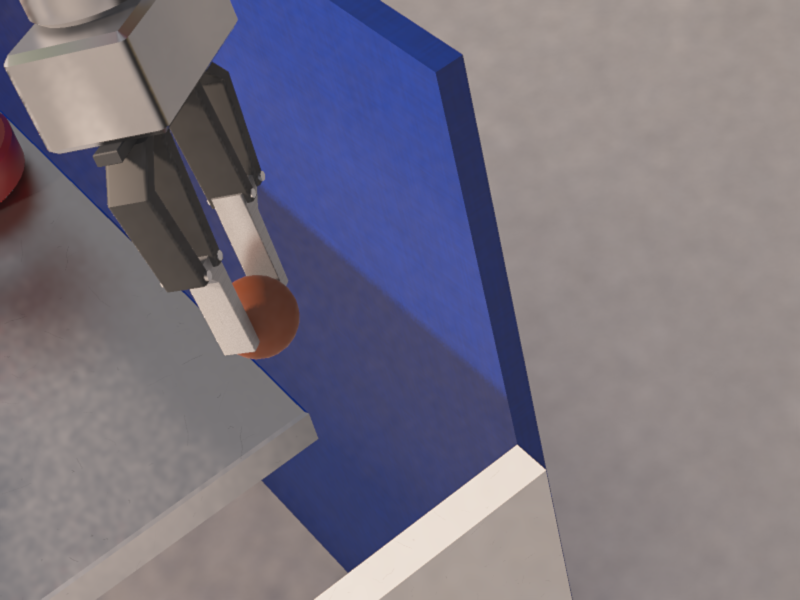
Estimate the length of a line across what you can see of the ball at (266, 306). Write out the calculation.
True size ≈ 3.8 cm
Opposite edges: (264, 275), (270, 356)
Apparent size = √((270 − 264)² + (356 − 275)²) = 81 px
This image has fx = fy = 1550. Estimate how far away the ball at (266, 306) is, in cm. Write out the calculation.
Depth = focal length × true size / apparent size = 1550 × 3.8 / 81 = 72.7 cm
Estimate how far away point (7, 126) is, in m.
1.16
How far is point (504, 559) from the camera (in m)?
0.71
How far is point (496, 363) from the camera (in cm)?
105.2
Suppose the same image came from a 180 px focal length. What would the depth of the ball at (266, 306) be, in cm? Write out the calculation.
Depth = focal length × true size / apparent size = 180 × 3.8 / 81 = 8.4 cm
